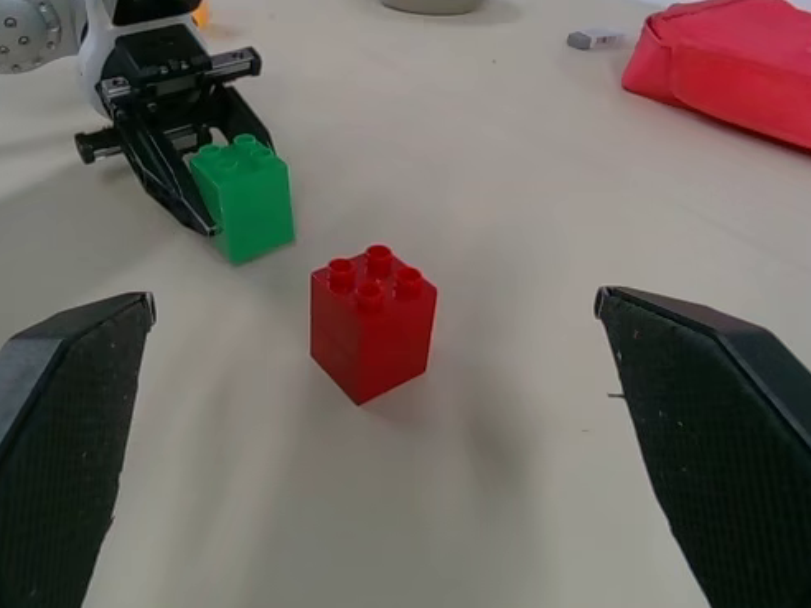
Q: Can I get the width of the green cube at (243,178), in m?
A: Close to 0.04 meters.
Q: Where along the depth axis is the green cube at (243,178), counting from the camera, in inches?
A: Close to 10 inches.
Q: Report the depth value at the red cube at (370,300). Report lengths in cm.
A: Somewhere near 21 centimeters.
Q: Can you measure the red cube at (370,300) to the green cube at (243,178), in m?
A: Straight line: 0.09 meters.
